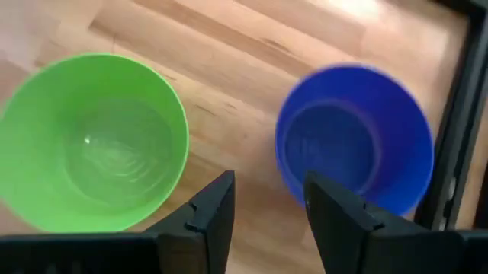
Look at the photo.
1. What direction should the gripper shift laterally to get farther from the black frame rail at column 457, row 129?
left
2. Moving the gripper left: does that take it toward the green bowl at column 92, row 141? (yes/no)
yes
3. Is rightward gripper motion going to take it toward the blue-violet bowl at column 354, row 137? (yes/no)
yes
